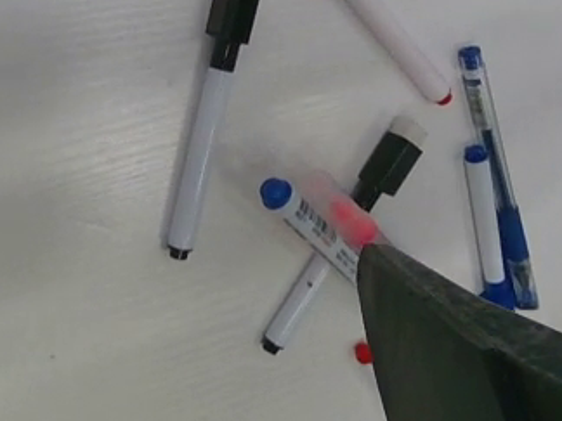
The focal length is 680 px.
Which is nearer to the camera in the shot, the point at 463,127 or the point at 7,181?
the point at 7,181

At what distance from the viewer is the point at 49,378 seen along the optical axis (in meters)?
0.244

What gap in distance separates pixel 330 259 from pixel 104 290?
0.284 ft

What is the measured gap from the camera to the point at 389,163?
27.9 centimetres

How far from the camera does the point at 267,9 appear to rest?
0.240 meters

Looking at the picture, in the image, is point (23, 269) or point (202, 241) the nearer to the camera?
point (23, 269)

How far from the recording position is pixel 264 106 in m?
0.253

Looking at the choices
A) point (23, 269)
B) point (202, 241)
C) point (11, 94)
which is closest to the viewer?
point (11, 94)

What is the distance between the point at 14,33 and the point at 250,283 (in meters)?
0.134

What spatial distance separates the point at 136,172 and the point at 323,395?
0.147 metres

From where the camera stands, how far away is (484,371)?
0.294 ft

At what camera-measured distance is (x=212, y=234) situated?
26.0 cm

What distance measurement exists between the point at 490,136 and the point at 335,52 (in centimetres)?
9.1

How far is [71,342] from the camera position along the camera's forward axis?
24.3 centimetres

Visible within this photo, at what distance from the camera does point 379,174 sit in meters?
0.280

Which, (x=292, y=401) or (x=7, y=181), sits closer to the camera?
(x=7, y=181)

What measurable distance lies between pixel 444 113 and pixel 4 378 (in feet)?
0.680

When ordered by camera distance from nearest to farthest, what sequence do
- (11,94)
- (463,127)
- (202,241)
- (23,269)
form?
1. (11,94)
2. (23,269)
3. (202,241)
4. (463,127)

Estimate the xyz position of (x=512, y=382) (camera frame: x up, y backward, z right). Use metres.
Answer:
(-0.020, -0.083, 0.026)

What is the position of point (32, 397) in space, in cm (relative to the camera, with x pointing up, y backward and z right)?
(-6.9, -24.3, -9.1)

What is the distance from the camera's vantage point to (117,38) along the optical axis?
0.215 m

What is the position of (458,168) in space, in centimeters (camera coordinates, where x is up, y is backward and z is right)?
(1.9, -31.5, 7.9)
